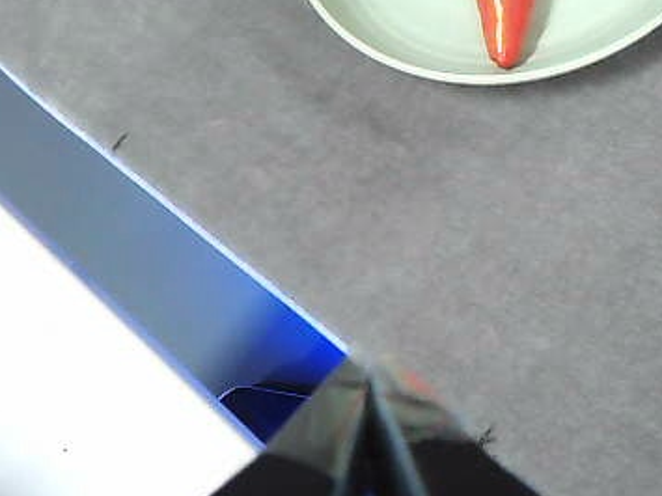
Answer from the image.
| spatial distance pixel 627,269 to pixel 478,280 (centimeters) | 6 |
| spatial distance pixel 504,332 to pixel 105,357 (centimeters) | 17 |
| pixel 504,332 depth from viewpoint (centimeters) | 32 |
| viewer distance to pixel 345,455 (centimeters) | 10 |
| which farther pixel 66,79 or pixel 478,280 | pixel 66,79 |
